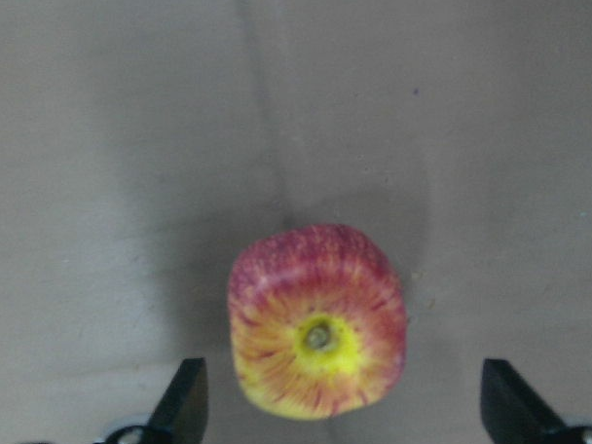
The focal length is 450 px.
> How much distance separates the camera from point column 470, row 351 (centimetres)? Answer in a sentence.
The image puts point column 470, row 351 at a depth of 23.1 cm.
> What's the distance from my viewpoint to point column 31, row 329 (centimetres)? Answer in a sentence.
Point column 31, row 329 is at a depth of 24.6 cm.
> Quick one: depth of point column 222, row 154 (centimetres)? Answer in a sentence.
From the lens, point column 222, row 154 is about 22.4 cm away.
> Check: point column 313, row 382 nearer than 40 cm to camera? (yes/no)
yes
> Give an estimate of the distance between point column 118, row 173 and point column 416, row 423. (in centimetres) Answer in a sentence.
From point column 118, row 173 to point column 416, row 423 it is 20.3 cm.
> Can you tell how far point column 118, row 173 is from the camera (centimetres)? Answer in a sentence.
The estimated depth of point column 118, row 173 from the camera is 22.9 cm.
